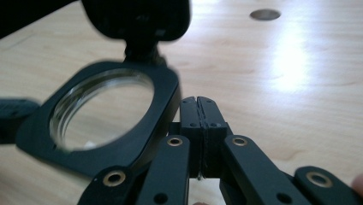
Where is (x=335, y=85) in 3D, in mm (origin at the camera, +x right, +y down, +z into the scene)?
(157, -18, 188)

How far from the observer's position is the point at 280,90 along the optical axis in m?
0.194

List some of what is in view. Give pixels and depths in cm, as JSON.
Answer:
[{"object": "collar", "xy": [167, 85], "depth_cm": 11.0}]

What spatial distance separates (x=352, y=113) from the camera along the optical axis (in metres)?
0.163

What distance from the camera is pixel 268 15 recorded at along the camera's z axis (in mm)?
311

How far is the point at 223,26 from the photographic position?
0.310 meters

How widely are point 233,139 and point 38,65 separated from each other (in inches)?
14.21

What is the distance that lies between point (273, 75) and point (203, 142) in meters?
0.169

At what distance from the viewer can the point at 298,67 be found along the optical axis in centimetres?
21.4

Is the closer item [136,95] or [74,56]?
[136,95]

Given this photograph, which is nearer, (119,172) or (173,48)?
(119,172)

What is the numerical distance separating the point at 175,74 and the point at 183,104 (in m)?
0.023

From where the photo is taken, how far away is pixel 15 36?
1.364ft

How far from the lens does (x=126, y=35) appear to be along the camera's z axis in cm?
12.3

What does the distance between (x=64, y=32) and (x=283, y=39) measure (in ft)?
1.373

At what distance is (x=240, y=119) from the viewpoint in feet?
0.577

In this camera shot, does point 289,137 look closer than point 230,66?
Yes

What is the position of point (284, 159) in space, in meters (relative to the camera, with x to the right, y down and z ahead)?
(0.082, 0.044, 0.145)
